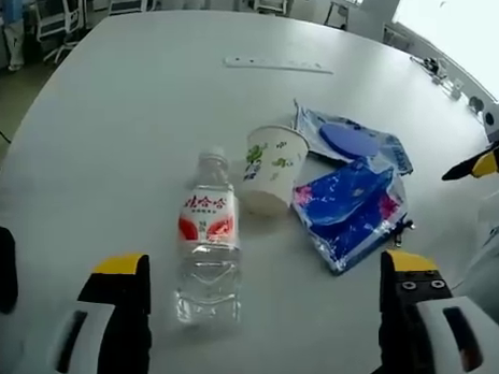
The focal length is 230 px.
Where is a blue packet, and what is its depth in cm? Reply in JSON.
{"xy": [350, 210], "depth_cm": 22.8}
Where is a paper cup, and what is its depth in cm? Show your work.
Position in the image: (275, 156)
Opposite edges: (260, 214), (282, 125)
Size in the image = sqrt((282 - 260)**2 + (214 - 125)**2) = 92 px
Physical size ~ 9.7 cm
Depth = focal length * physical size / size in the image = 230 * 9.7 / 92 = 24.2 cm
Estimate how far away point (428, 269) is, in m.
0.070
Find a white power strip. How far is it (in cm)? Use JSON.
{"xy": [230, 61], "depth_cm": 48.5}
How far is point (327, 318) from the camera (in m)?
0.177
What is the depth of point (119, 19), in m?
0.641
